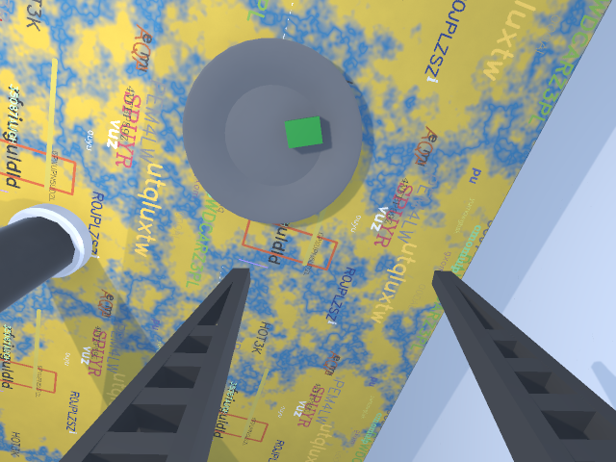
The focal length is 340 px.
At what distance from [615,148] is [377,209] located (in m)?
0.441

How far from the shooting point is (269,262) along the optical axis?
43.5 cm

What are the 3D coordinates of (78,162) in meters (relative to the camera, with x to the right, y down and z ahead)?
(-0.262, -0.078, 0.393)

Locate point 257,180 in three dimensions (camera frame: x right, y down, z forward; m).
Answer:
(-0.058, -0.058, 0.395)

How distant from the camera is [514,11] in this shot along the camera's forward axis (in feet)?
1.115

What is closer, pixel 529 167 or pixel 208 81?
pixel 208 81

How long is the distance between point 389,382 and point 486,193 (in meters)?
0.296

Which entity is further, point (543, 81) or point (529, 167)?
point (529, 167)

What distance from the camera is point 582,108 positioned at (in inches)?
25.11

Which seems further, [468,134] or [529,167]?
[529,167]

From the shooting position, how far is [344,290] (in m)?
0.449

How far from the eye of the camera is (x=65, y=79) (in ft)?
1.190

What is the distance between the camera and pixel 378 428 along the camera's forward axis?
533 millimetres

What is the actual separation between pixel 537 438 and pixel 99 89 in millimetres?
444

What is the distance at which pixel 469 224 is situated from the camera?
417 mm

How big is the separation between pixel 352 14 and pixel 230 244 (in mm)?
284

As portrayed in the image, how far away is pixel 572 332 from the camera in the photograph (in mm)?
526

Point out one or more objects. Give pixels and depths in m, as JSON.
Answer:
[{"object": "plate", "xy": [254, 135], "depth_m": 0.378}, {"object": "block", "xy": [303, 132], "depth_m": 0.358}]
